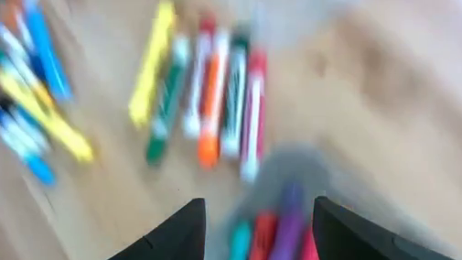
Q: If the yellow marker @ (13, 85) gets towed away from the middle of the image, which side goes last, left or right?
A: Right.
Q: If the picture were gradually cropped from its right side, which of the yellow marker @ (13, 85) or the green marker @ (171, 85) would survive longer?
A: The yellow marker.
